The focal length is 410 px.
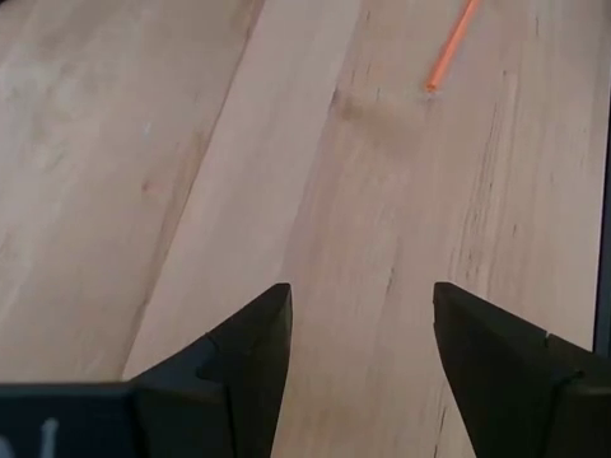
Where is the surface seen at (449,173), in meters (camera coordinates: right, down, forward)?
(0.071, -0.027, 0.198)

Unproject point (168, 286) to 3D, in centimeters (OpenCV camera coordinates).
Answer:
(-5.4, 2.3, 16.7)

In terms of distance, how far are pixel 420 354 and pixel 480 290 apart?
4.2cm

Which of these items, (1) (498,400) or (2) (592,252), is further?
(2) (592,252)

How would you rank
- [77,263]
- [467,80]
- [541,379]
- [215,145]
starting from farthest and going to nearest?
1. [467,80]
2. [215,145]
3. [77,263]
4. [541,379]

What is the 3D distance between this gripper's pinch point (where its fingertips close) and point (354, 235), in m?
0.08

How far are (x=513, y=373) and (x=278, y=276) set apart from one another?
117mm

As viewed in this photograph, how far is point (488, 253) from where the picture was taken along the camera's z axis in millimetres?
191

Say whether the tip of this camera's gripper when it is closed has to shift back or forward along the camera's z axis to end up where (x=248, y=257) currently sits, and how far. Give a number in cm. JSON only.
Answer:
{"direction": "forward", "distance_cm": 6.6}

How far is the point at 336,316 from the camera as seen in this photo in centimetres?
17.3

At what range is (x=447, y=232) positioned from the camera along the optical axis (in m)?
0.19

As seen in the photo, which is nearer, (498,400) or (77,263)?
(498,400)

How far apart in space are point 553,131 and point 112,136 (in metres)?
0.22

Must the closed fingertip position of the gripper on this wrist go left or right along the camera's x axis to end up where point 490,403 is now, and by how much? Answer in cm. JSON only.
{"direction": "right", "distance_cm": 1.9}

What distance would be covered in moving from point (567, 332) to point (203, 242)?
0.566 ft

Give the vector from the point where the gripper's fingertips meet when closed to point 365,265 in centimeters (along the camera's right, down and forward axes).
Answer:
(1.1, -0.4, 7.2)

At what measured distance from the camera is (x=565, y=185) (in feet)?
0.68

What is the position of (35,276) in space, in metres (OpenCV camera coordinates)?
(-0.103, 0.018, 0.161)

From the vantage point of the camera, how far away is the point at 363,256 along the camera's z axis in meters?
0.18

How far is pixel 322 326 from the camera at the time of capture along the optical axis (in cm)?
17.2

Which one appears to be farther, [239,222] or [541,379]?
[239,222]

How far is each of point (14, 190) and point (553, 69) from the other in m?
0.27

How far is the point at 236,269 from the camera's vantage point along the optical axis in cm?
17.2

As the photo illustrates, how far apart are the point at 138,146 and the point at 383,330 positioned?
131 millimetres

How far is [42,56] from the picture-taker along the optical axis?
18.4 centimetres

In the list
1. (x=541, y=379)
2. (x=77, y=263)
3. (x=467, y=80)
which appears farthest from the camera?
(x=467, y=80)

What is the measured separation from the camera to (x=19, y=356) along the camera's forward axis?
0.15m
